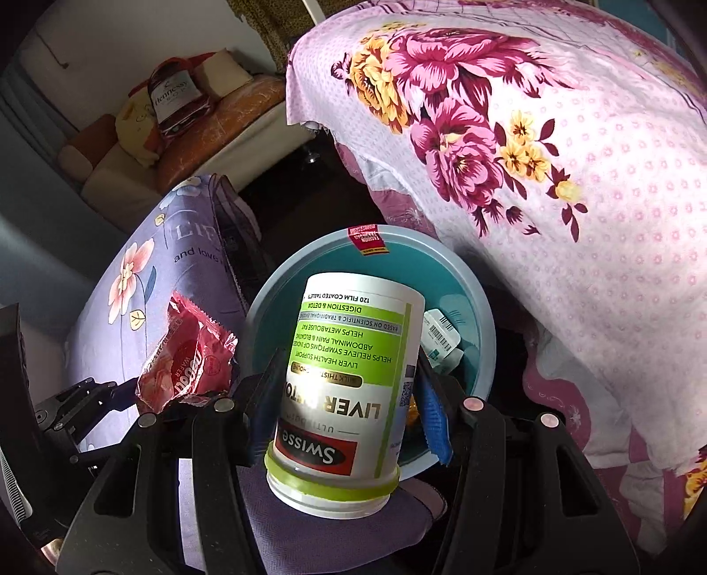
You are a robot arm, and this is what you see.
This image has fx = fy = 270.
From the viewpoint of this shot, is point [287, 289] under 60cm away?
yes

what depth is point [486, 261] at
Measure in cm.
About 26.5cm.

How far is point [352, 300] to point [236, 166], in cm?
That's roughly 102.2cm.

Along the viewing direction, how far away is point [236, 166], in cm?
89.9cm, roughly.

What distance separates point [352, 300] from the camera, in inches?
Close to 3.6in.

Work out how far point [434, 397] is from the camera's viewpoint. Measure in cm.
Roughly 8.5cm.

